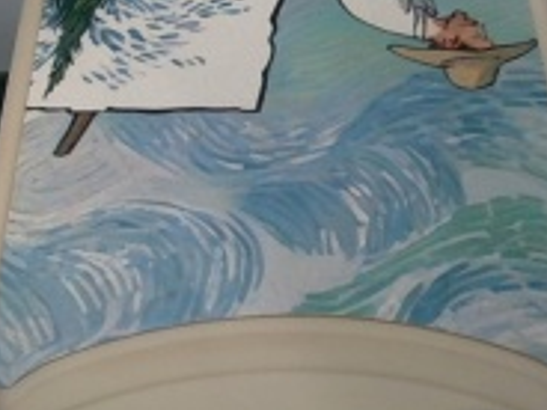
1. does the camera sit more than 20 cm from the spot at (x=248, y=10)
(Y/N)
N
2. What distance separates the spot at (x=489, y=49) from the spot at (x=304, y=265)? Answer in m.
0.037 m
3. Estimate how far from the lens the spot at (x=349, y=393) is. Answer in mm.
64 mm
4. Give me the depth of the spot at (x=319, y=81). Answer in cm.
8.2 cm
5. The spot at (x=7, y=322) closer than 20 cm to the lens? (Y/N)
Y
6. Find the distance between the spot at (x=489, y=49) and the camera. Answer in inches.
3.3 in
